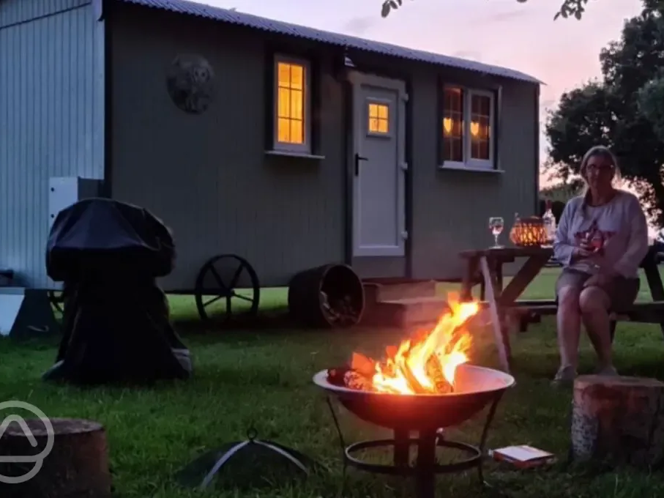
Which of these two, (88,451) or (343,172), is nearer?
(88,451)

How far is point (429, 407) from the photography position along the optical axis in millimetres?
2598

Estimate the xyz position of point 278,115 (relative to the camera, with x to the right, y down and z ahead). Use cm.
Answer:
(-49, -122, 864)

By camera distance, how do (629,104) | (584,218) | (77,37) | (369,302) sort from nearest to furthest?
(584,218)
(77,37)
(369,302)
(629,104)

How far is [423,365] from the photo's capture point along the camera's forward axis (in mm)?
2897

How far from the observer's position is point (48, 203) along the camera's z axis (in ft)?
25.7

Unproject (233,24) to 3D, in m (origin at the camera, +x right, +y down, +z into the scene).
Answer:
(-0.84, -1.92, 8.10)

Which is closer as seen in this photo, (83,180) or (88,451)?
(88,451)

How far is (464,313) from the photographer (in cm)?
318

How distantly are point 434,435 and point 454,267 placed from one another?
7.59 meters

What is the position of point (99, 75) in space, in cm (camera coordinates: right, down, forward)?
(-180, -134, 735)

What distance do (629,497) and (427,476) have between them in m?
0.71

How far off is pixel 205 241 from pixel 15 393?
3437mm

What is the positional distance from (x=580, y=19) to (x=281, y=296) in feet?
26.9

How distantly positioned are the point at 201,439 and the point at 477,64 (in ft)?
24.9

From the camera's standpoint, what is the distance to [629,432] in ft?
11.1

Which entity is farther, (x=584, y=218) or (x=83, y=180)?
(x=83, y=180)

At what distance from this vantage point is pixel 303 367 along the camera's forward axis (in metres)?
5.80

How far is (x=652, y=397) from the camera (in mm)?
3360

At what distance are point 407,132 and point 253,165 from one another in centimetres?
198

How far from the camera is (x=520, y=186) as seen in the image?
11.1 m

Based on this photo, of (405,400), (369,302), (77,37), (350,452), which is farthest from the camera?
(369,302)

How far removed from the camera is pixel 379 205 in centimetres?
951
